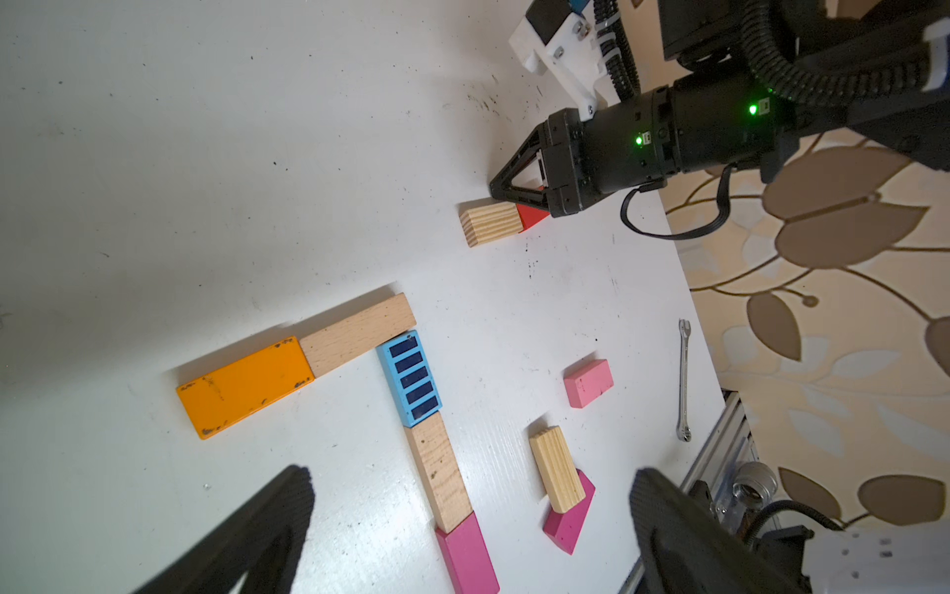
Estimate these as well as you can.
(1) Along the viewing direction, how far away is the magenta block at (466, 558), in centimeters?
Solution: Approximately 23.4 cm.
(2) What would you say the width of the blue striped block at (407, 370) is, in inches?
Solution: I'd say 1.2 in.
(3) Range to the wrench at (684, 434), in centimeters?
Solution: The camera is 44.6 cm from the wrench at (684, 434).
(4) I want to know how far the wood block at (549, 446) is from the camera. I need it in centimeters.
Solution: Close to 29.3 cm.
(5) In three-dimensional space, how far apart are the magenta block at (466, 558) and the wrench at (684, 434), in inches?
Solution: Around 14.1 in, point to point.
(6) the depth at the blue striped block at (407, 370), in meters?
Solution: 0.232 m.
